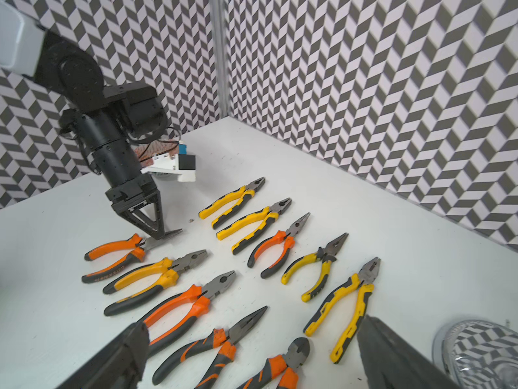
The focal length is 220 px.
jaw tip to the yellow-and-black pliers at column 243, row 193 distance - 40 centimeters
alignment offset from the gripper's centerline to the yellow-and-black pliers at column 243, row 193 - 1 centimeter to the right, 11 centimeters down
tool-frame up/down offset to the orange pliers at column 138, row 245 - 15 centimeters down
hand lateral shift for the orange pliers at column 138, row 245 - 18 centimeters to the left
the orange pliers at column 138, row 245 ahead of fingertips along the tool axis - 25 centimeters
